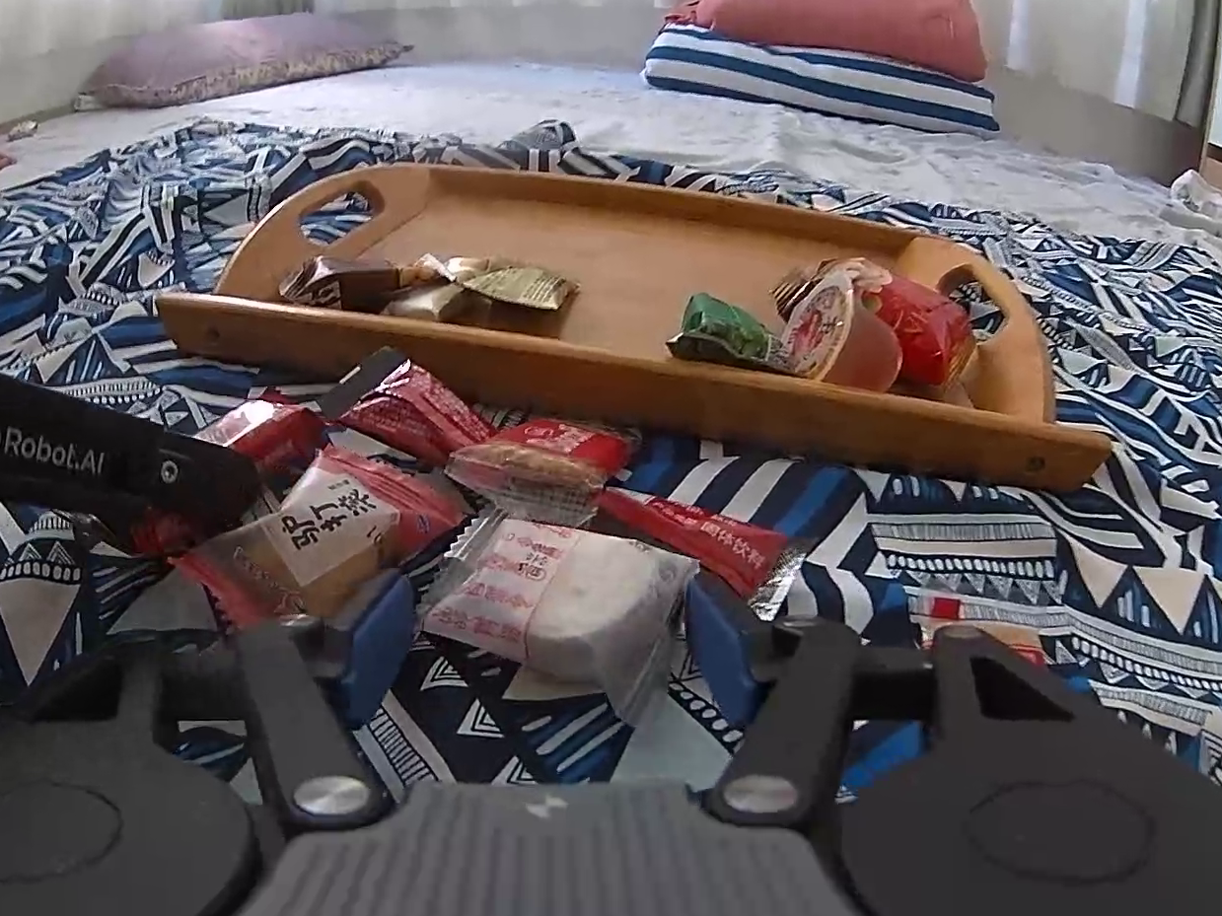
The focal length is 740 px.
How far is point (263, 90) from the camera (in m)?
1.23
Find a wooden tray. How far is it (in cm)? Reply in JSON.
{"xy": [637, 248], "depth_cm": 39.5}
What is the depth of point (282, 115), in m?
0.90
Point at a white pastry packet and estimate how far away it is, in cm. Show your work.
Pixel: (577, 604)
Edges: (532, 667), (592, 532)
Apparent size = sqrt((592 - 532)^2 + (667 - 532)^2) = 148 px
Physical size: about 3.0 cm
Distance from the camera = focal length * physical size / apparent size = 740 * 3.0 / 148 = 15.0 cm
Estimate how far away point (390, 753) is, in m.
0.13
